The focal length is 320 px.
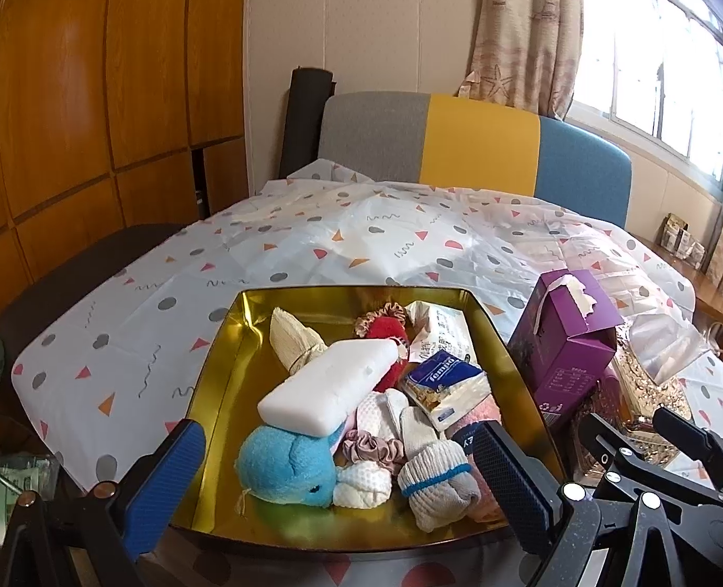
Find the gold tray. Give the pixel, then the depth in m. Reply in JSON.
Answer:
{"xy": [215, 375], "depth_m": 0.269}

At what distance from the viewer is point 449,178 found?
97.3 cm

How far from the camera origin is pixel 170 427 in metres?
0.242

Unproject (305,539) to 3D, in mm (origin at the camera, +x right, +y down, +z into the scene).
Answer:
(-37, 171, 174)

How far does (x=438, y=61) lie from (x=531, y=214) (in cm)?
74.0

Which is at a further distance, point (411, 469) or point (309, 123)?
point (309, 123)

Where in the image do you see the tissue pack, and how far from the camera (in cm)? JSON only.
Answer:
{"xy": [447, 388], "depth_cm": 22.7}

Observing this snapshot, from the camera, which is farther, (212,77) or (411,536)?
(212,77)

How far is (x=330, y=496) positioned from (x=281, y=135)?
1.504 meters

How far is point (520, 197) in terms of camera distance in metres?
0.893

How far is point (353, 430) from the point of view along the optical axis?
23.0 centimetres

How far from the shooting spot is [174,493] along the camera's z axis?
7.1cm

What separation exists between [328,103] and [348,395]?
1.165 meters

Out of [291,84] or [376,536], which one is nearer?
[376,536]

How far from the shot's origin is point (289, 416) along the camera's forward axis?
0.173 metres

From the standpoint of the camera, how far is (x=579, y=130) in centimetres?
80.8

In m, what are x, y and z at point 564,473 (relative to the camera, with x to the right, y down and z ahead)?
(0.150, 0.123, 0.170)

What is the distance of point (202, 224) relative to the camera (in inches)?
28.11

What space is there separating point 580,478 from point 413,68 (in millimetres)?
1364
